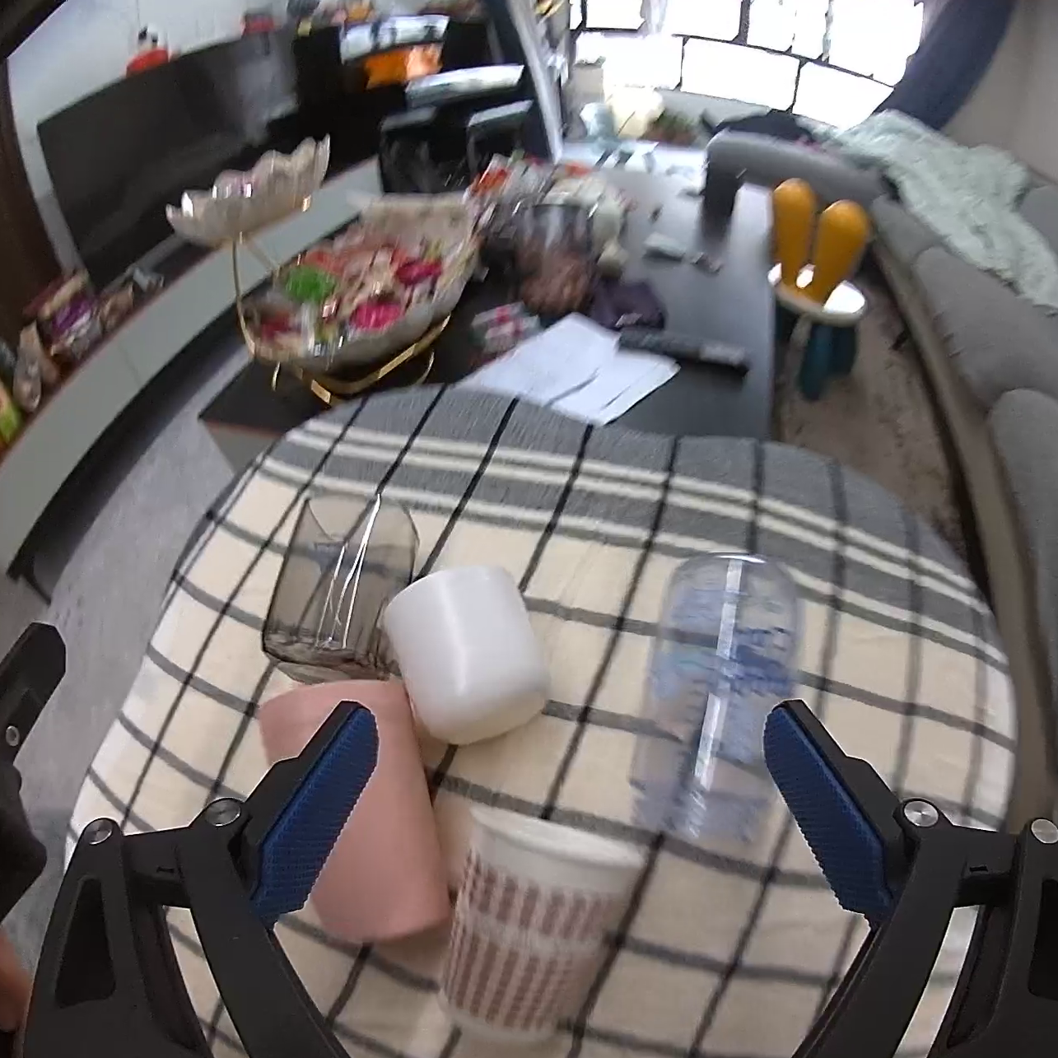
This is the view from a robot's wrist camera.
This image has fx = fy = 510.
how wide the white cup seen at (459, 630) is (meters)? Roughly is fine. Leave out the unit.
0.06

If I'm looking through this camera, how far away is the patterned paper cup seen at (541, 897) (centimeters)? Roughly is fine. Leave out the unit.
15

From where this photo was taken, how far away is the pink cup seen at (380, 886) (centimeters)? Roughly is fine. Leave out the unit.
16

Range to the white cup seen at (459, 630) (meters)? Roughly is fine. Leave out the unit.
0.21

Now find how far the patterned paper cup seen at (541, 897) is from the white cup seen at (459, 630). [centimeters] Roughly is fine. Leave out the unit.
11

